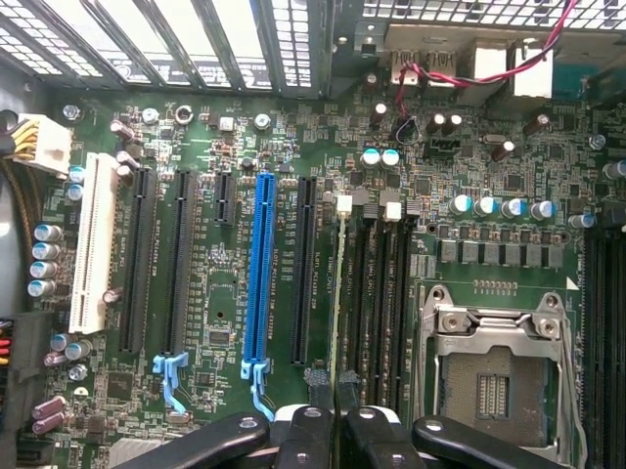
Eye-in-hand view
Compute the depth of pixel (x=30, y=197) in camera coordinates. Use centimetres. 18.9
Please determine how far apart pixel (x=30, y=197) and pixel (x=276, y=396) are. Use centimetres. 15.7
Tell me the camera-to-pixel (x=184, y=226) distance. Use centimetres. 19.0
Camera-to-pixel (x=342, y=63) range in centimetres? 18.8
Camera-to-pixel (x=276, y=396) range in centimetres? 18.8
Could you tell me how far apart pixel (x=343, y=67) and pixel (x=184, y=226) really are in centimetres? 11.2
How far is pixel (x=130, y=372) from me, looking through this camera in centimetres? 19.0
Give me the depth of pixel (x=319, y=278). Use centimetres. 19.2
